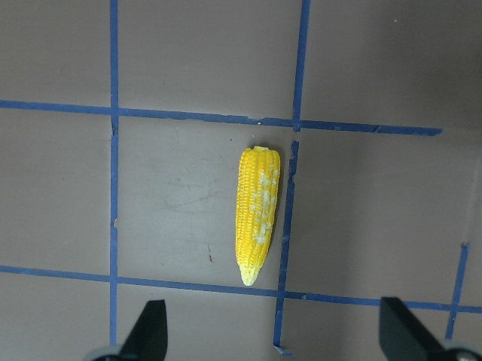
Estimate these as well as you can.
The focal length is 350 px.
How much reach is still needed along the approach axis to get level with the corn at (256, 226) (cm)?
27.2
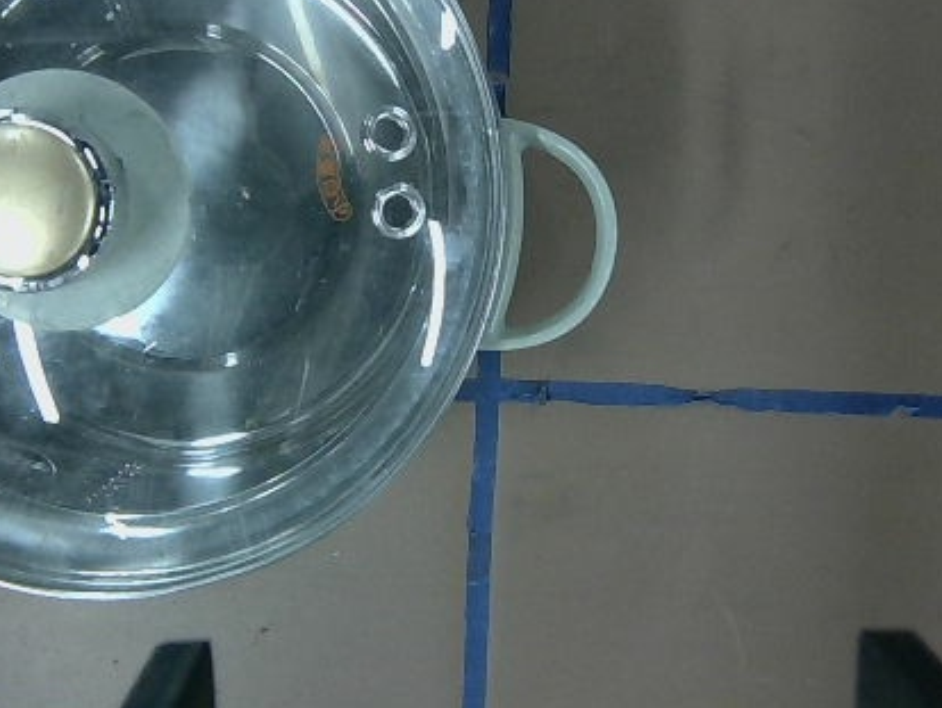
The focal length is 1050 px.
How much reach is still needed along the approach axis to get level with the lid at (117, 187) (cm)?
11.2
